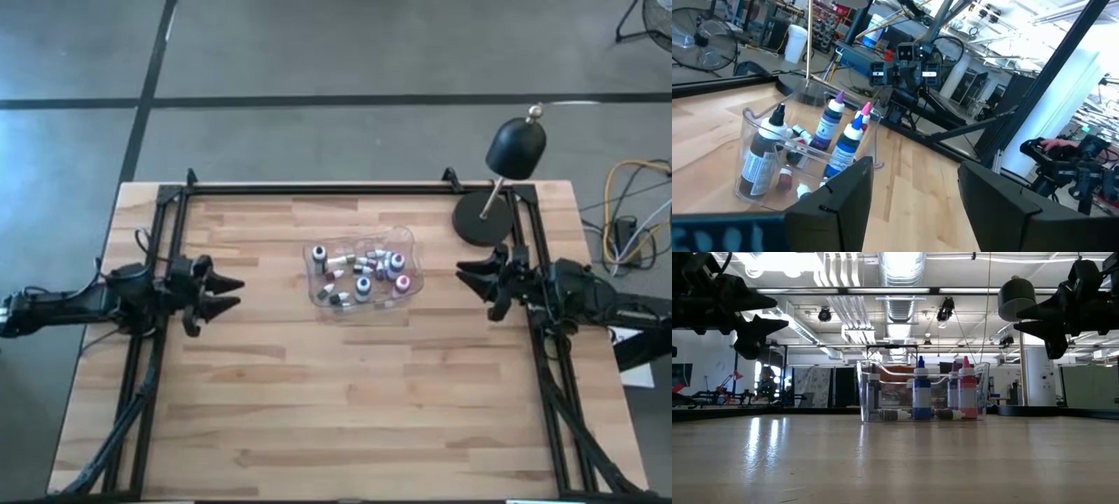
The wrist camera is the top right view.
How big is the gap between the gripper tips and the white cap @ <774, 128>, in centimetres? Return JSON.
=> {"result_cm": 20.2}
